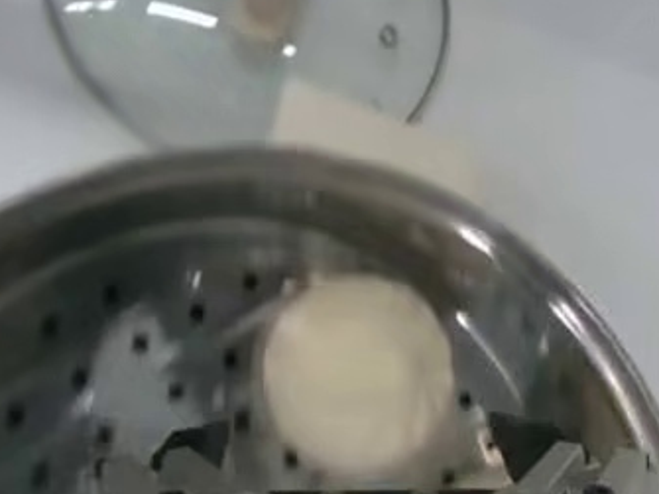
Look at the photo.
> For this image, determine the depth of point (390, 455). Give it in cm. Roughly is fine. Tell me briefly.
In camera coordinates, point (390, 455) has a depth of 23 cm.
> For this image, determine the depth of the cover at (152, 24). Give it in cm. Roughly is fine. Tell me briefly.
In camera coordinates, the cover at (152, 24) has a depth of 44 cm.
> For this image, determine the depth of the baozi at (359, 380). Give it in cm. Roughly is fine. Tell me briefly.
In camera coordinates, the baozi at (359, 380) has a depth of 22 cm.
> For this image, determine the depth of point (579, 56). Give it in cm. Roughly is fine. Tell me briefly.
In camera coordinates, point (579, 56) has a depth of 53 cm.
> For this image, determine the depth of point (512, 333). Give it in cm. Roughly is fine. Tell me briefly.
In camera coordinates, point (512, 333) has a depth of 26 cm.
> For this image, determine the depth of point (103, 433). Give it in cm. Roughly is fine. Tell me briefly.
In camera coordinates, point (103, 433) has a depth of 23 cm.
